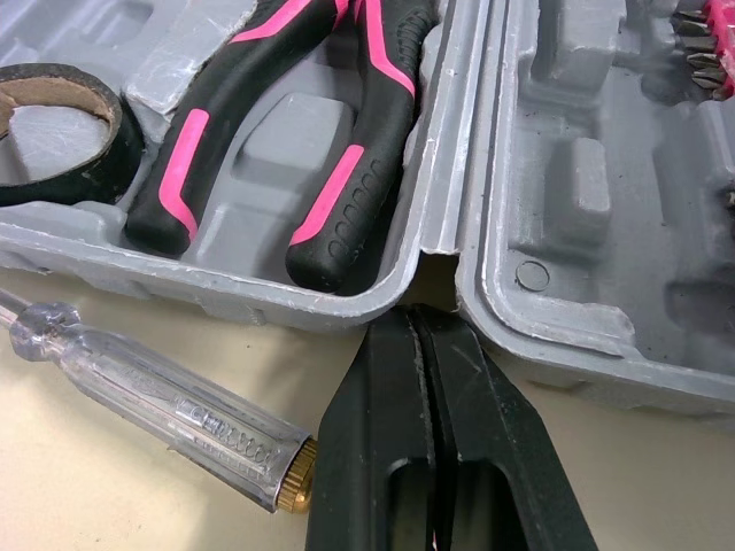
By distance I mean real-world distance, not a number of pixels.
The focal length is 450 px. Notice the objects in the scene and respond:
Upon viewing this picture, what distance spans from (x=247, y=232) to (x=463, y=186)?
49mm

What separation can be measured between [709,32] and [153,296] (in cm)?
16.3

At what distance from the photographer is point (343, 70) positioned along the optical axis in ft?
0.419

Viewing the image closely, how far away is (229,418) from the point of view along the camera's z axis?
81mm

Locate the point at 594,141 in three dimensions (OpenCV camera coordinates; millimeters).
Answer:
(54, -32, 108)

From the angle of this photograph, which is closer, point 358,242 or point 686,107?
point 358,242

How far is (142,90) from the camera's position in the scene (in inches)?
4.15

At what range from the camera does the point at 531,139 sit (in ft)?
0.390

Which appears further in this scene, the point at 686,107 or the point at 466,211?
the point at 686,107

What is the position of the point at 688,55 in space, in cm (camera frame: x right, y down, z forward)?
(9.1, -6.3, 12.8)

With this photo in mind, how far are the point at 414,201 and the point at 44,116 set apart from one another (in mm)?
90

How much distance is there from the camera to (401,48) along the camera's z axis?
110mm

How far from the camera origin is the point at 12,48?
0.381ft

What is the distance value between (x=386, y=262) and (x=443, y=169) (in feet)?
0.075

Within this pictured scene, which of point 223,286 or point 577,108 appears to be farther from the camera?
point 577,108

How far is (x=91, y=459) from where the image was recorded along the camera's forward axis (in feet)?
0.280

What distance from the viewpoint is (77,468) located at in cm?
8.5
